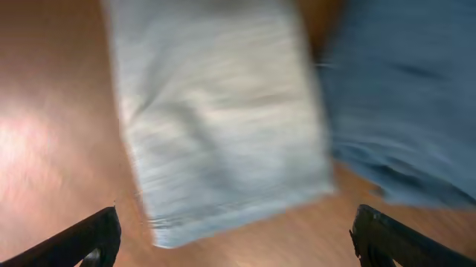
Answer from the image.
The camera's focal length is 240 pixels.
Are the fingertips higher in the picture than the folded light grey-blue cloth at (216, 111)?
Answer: no
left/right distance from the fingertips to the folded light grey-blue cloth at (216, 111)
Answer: left by 1.8 cm
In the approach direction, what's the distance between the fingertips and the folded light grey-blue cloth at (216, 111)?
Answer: 11.5 cm
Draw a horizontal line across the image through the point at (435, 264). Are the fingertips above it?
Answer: yes
